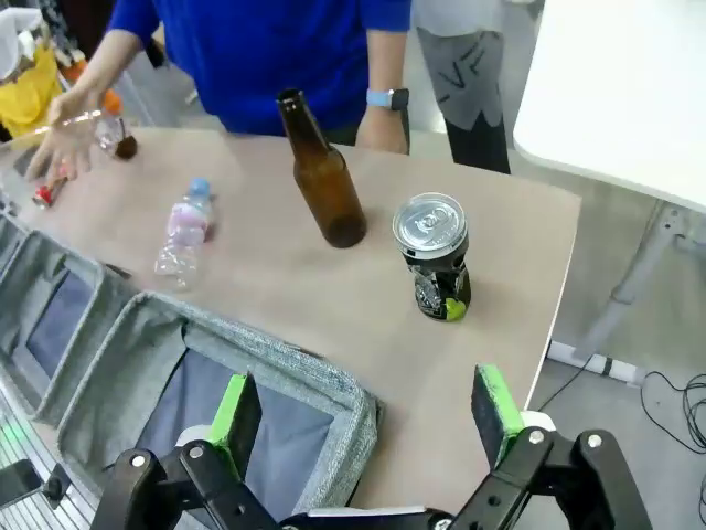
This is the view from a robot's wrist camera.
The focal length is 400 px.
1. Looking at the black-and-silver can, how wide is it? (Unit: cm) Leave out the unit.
4.7
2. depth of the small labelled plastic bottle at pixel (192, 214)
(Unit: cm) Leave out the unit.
49.6
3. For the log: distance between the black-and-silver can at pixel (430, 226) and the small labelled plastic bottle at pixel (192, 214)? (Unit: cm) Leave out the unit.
34.3
